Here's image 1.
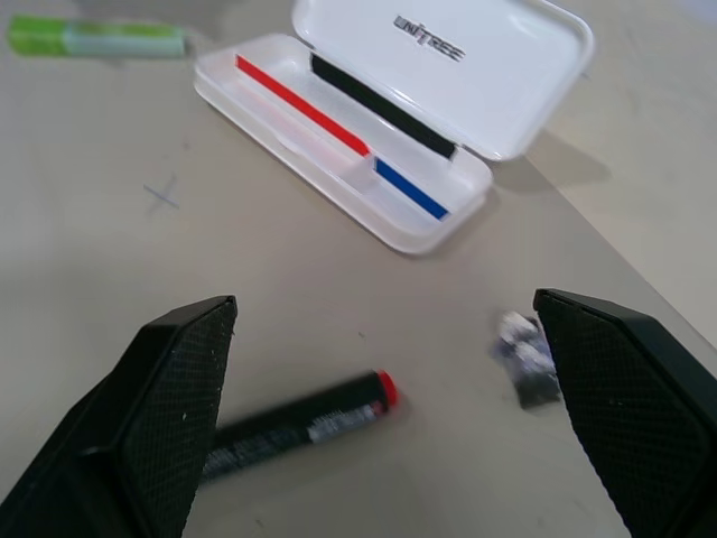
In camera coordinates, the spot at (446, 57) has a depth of 10 inches.
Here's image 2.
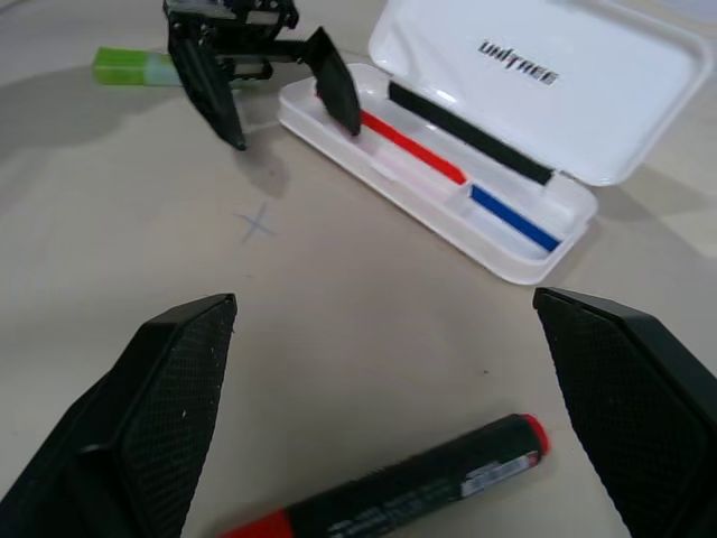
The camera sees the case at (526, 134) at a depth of 11 inches.
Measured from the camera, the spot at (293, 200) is 10 inches away.
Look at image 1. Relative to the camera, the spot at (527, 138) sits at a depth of 10 inches.
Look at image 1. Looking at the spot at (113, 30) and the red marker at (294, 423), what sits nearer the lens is the red marker at (294, 423).
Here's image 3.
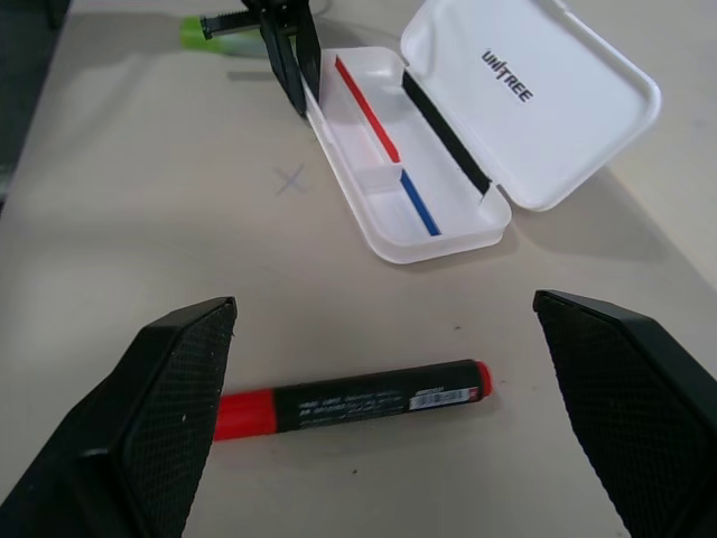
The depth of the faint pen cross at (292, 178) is 11 inches.
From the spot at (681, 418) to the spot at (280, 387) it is 6 inches.
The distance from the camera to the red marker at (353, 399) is 7 inches.
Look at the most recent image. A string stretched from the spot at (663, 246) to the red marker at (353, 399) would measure 10 inches.
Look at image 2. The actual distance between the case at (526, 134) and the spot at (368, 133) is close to 4 inches.
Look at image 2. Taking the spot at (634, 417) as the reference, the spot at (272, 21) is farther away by 7 inches.
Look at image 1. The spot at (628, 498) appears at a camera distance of 3 inches.
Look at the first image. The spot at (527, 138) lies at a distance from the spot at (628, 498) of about 9 inches.
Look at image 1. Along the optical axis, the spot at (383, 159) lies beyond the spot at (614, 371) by 8 inches.
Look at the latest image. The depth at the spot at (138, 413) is 2 inches.
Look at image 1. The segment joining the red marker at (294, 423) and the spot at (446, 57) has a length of 9 inches.
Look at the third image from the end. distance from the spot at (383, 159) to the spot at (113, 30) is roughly 8 inches
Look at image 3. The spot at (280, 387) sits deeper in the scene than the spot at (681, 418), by 5 inches.
